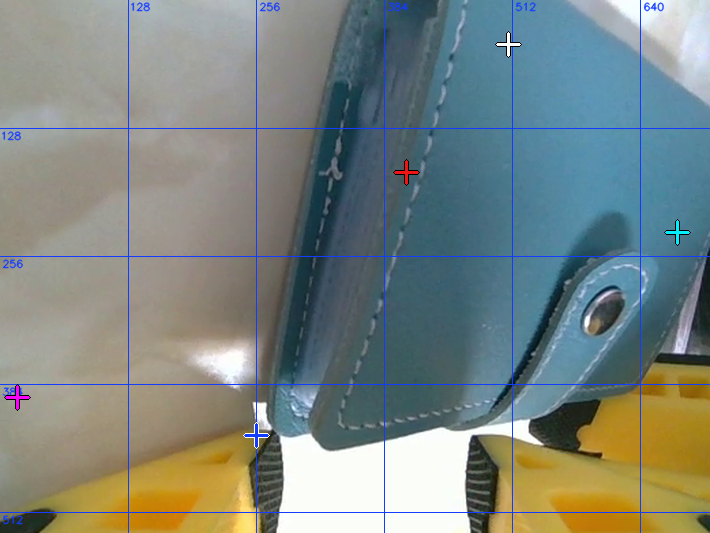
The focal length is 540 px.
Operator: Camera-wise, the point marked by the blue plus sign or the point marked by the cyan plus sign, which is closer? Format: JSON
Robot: {"estimate": "point marked by the blue plus sign"}
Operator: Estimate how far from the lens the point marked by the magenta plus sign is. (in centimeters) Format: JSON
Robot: {"estimate_cm": 7}
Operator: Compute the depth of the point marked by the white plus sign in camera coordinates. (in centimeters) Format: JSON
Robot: {"estimate_cm": 7}
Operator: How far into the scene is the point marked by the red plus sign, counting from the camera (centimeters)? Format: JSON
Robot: {"estimate_cm": 7}
